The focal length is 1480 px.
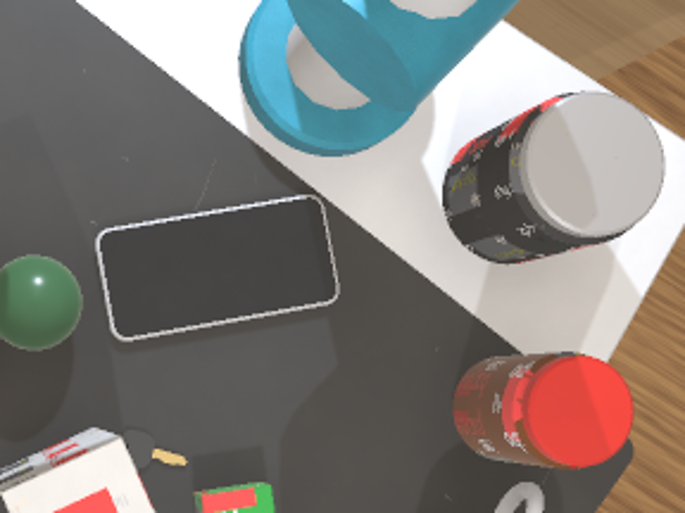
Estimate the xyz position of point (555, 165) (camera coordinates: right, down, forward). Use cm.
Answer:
(11.6, -5.0, 82.5)

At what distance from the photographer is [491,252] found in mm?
939

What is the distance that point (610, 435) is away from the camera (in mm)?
834

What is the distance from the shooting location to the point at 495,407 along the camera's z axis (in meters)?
0.871

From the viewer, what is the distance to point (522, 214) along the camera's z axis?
844mm

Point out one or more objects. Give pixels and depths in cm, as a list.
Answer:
- jar (543, 409): 82.7 cm

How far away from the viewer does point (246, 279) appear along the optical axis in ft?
3.030

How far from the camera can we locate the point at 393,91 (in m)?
0.757

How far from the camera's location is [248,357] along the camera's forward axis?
92.8cm

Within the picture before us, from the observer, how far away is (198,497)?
2.927 ft
